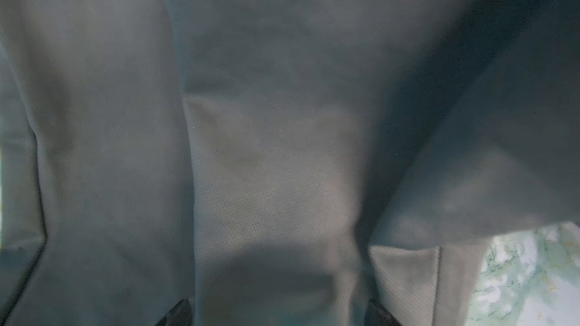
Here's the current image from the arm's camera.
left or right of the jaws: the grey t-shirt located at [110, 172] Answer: I'm going with left.
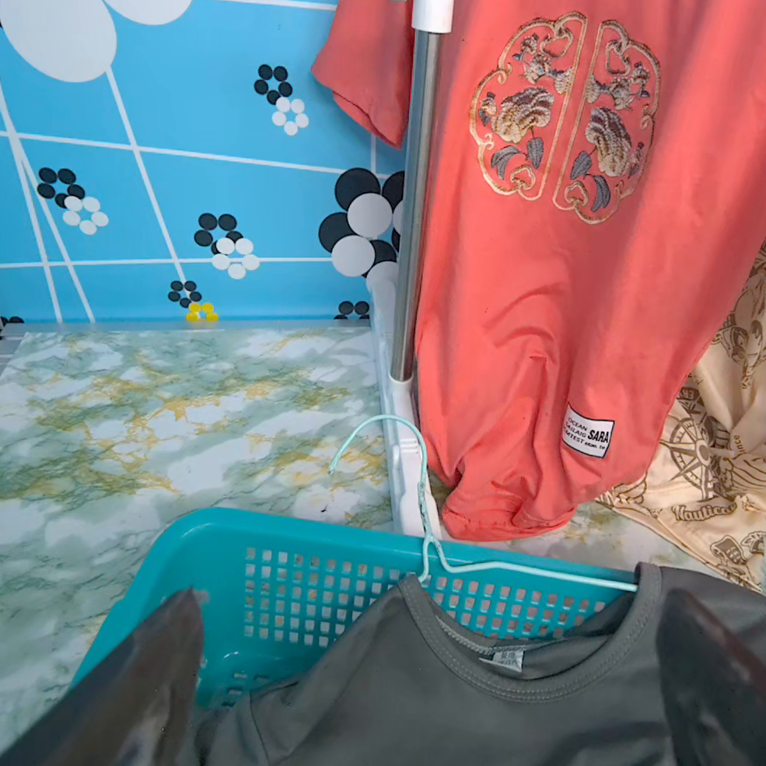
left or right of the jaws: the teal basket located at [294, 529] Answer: I'm going with left.
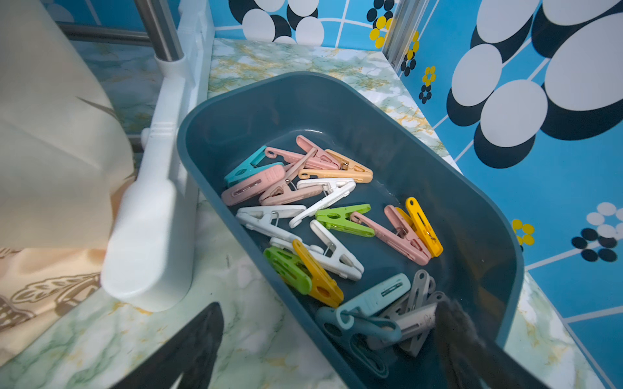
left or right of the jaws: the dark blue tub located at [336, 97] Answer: I'm going with right.
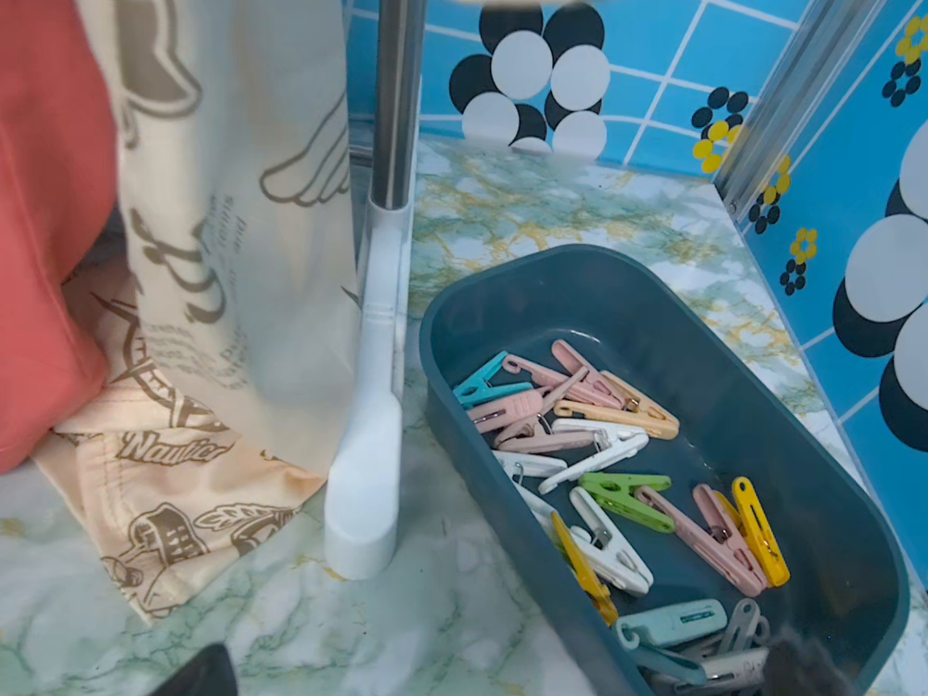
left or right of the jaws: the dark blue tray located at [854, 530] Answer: I'm going with right.
